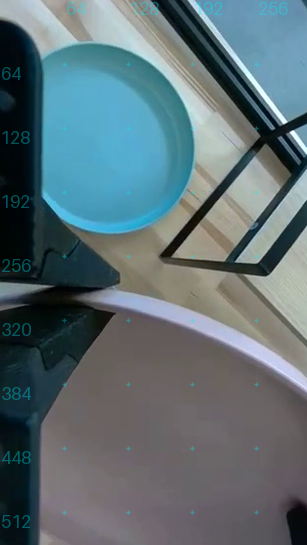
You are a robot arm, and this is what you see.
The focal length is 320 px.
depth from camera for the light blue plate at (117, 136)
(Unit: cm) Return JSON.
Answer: {"result_cm": 33.4}
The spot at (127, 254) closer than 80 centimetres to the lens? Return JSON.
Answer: {"result": true}
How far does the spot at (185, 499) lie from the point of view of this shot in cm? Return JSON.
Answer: {"result_cm": 16.4}
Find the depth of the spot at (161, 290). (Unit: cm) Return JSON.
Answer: {"result_cm": 36.6}
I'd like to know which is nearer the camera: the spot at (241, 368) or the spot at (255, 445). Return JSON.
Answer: {"result": "spot at (241, 368)"}
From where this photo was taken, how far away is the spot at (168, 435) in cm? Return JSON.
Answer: {"result_cm": 14.8}
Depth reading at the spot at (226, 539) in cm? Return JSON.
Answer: {"result_cm": 16.2}
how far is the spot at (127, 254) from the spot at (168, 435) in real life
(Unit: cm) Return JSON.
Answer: {"result_cm": 22.6}
